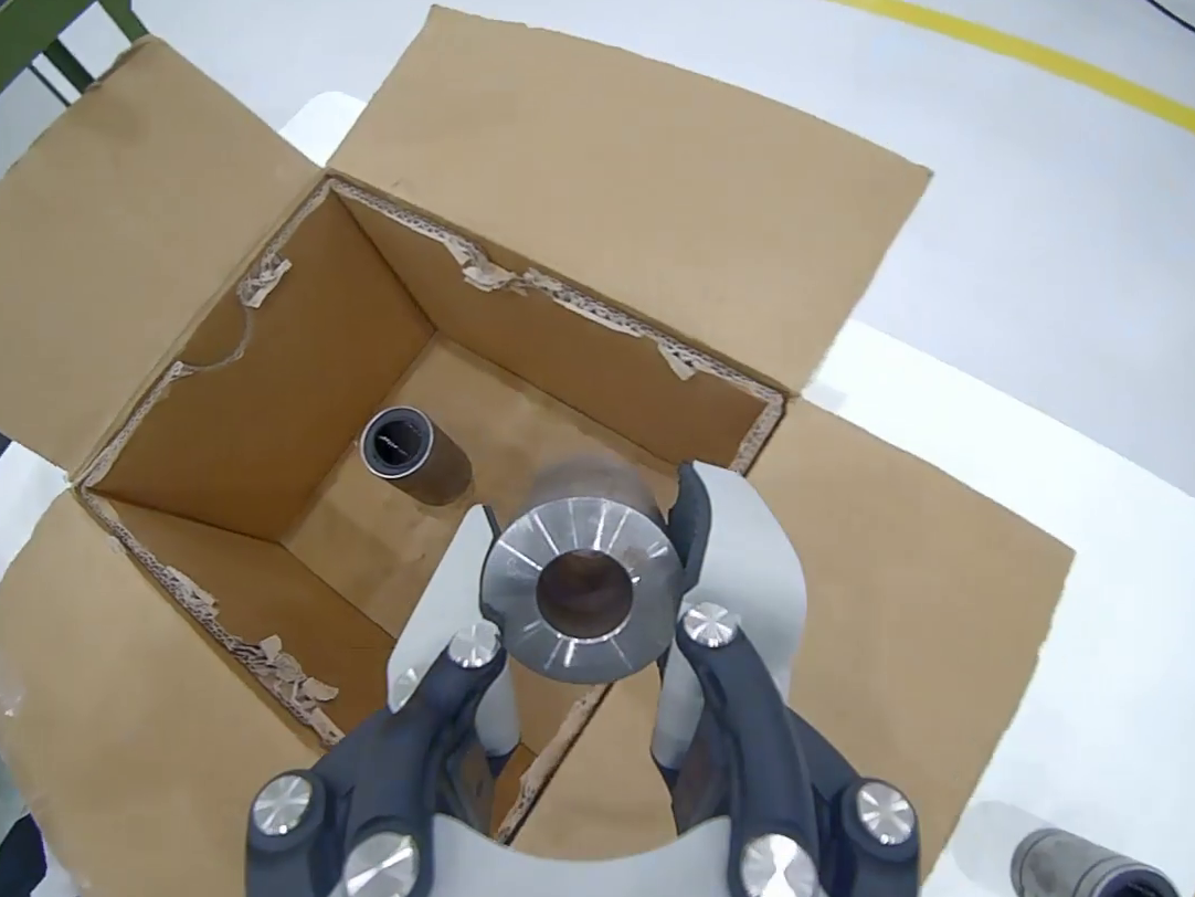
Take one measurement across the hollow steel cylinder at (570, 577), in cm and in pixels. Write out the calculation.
Real span ≈ 3.6 cm
Endpoints: (484, 610), (669, 541)
Apparent span = √((669 − 484)² + (610 − 541)²) = 197 px
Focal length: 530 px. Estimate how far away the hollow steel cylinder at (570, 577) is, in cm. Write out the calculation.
Distance = focal length × real span / apparent span = 530 × 3.6 / 197 = 9.7 cm
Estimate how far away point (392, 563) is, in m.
0.393
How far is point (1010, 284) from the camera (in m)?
1.041
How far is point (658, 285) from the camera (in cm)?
23.8
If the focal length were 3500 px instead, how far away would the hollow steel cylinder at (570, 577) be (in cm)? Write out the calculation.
Distance = focal length × real span / apparent span = 3500 × 3.6 / 197 = 64.0 cm
